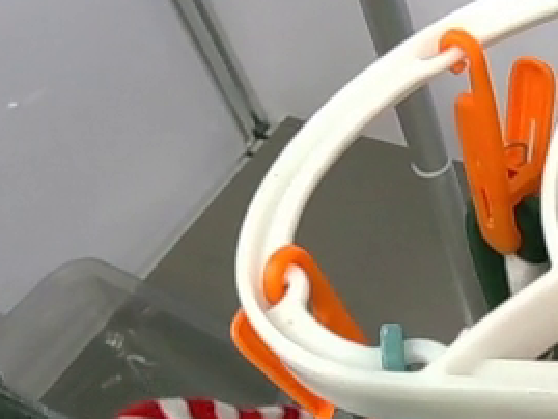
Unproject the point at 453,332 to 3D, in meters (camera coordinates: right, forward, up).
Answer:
(0.153, 0.698, -0.108)

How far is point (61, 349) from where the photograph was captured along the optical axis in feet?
2.76

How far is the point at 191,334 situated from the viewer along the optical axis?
2.431 ft

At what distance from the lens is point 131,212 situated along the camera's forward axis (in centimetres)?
91.5

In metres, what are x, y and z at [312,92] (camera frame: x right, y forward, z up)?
(0.039, 0.899, 0.123)

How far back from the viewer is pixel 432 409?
122 millimetres

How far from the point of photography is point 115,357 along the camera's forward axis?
0.82 m

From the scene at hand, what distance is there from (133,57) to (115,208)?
0.509ft

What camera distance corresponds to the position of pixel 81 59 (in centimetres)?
83.2

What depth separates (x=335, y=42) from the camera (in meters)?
0.81

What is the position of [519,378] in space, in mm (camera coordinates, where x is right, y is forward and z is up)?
(36, 116, -25)

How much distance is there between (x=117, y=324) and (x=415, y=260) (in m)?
0.30

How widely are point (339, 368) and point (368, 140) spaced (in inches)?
31.07

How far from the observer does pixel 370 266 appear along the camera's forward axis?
0.78 meters

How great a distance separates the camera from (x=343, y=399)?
132 millimetres

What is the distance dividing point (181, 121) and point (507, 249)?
76.1 centimetres
